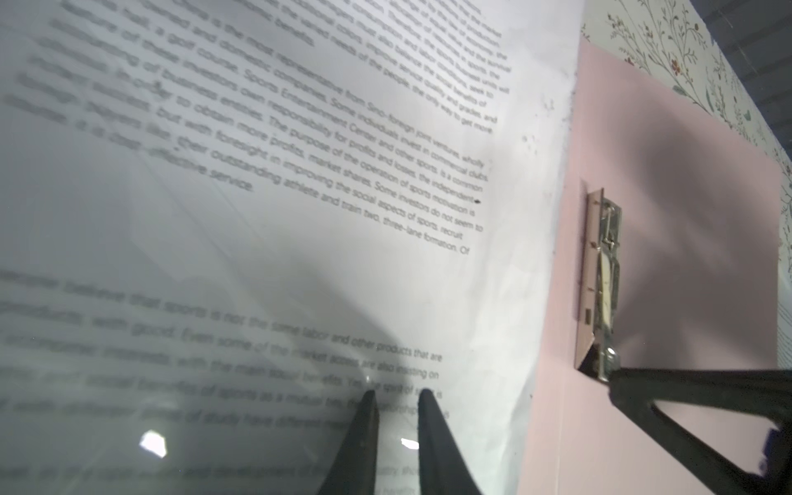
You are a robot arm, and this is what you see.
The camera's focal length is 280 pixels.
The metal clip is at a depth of 14 centimetres.
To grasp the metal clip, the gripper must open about 2 centimetres.
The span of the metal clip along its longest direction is 10 centimetres.
